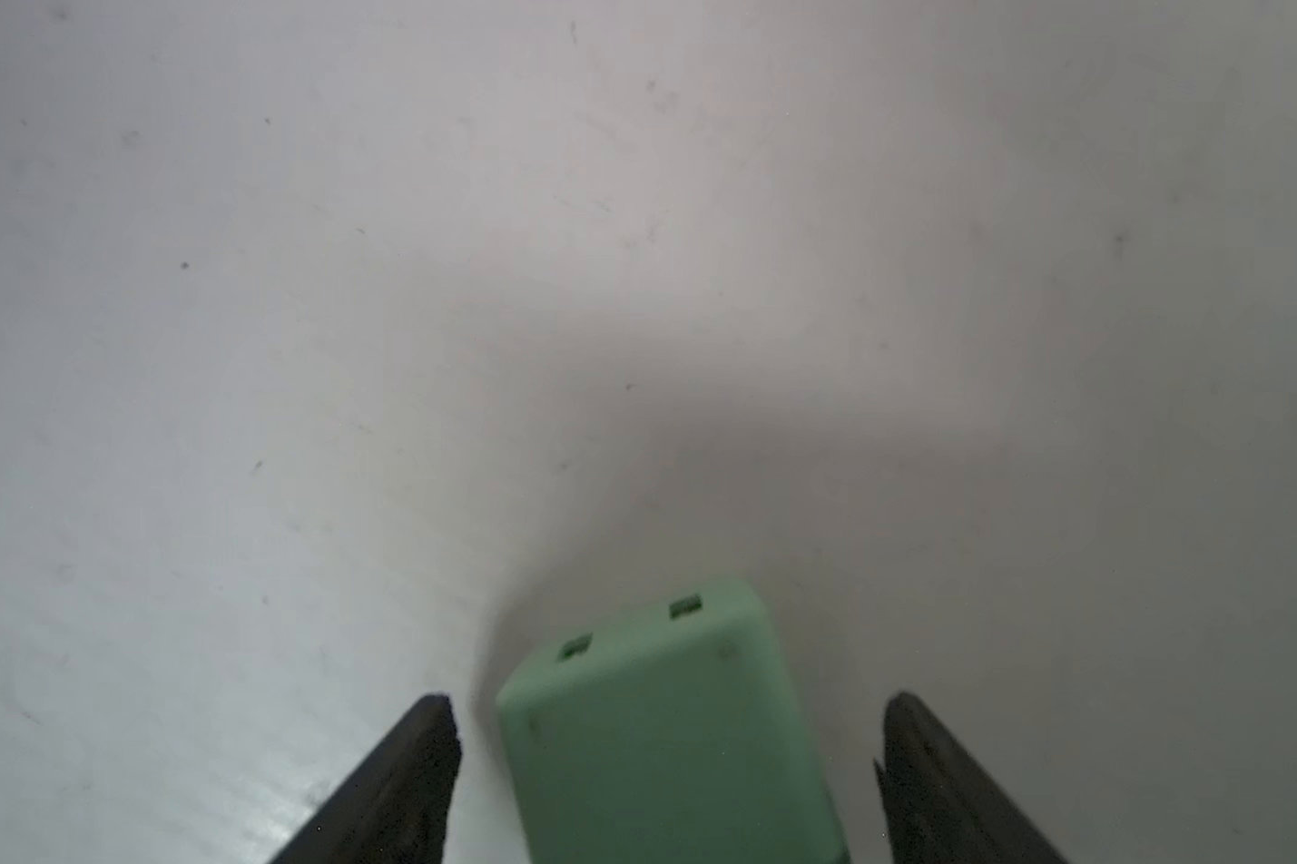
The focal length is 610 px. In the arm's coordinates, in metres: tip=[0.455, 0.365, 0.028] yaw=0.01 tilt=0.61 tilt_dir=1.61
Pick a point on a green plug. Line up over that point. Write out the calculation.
Green plug: at (656, 782)
Spot straight below the gripper: (664, 724)
Error right in the image ≈ -0.001 m
Error up in the image ≈ -0.003 m
Image right, in the arm's axes = (cos(yaw), sin(yaw)) = (cos(0.01), sin(0.01)) = (1.000, 0.010)
Image up, in the arm's axes = (-sin(yaw), cos(yaw)) = (-0.010, 1.000)
Move = error right × image right + error up × image up = -0.001 × (1.000, 0.010) + (-0.003) × (-0.010, 1.000) = (-0.001, -0.003) m
New position = tip + move = (0.455, 0.365) + (-0.001, -0.003) = (0.454, 0.362) m
Distance to move = √((-0.001)² + (-0.003)²) = 0.003 m
Lined up before moving (within 0.02 m)? 0.003 < 0.02, so yes
